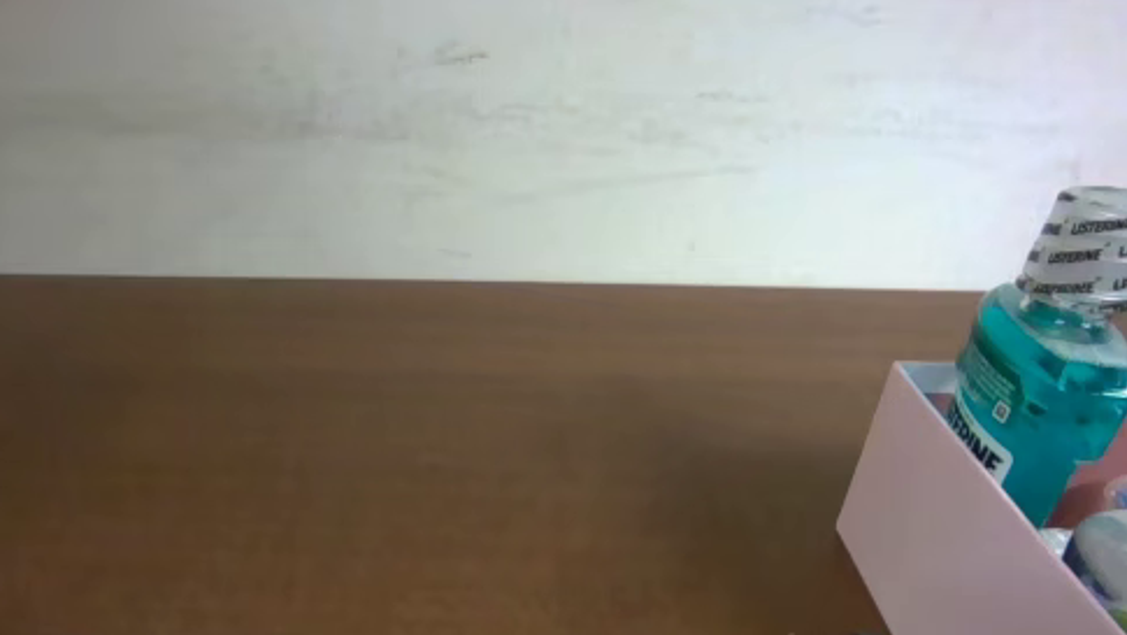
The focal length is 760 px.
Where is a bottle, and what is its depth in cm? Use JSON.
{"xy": [1046, 389], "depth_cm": 23.8}
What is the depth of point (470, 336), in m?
0.54
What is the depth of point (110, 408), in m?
0.46
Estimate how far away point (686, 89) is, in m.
0.53
